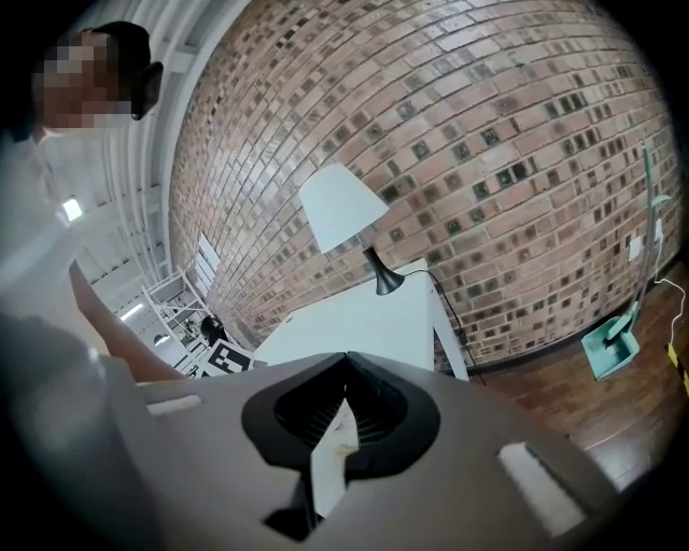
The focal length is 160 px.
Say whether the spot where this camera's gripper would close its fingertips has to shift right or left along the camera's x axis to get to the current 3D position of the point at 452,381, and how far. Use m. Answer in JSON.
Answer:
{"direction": "right", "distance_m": 0.059}

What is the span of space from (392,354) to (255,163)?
0.843 metres

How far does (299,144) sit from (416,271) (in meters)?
0.584

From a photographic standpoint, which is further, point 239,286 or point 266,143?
point 239,286

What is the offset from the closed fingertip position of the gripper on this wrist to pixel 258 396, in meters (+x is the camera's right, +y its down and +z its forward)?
(-0.028, -0.004, -0.055)

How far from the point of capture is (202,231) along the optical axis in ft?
3.334

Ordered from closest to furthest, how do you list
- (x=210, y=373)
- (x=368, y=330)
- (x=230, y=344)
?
(x=210, y=373) → (x=230, y=344) → (x=368, y=330)

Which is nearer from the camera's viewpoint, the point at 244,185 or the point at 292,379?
the point at 292,379

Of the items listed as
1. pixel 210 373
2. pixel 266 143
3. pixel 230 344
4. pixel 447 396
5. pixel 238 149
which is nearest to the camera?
pixel 447 396

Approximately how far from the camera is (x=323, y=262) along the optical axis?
2.264 ft

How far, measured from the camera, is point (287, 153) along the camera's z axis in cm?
50.8

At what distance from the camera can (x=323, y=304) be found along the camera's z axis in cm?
72.5

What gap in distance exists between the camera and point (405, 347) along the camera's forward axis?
0.254m

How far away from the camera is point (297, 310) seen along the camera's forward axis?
915 mm

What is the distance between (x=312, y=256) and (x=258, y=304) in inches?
28.60

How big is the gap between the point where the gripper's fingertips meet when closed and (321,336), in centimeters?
39.5

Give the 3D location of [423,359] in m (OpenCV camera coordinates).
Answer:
(0.114, 0.128, 0.211)

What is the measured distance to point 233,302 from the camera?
1.346 metres

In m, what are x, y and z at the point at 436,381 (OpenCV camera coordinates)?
(0.044, 0.053, 0.065)

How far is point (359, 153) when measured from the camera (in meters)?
0.432

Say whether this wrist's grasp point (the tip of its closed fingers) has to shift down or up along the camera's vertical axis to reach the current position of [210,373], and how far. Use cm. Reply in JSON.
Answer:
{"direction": "down", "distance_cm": 5.9}

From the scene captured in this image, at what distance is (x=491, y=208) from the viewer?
0.357 meters

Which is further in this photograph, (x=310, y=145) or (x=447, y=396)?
(x=310, y=145)

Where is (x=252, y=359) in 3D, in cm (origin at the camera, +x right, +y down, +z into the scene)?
(-14.0, 12.9, 20.5)

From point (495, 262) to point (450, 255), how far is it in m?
0.157

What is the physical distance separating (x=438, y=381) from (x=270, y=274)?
0.951 m

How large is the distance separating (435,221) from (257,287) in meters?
1.068
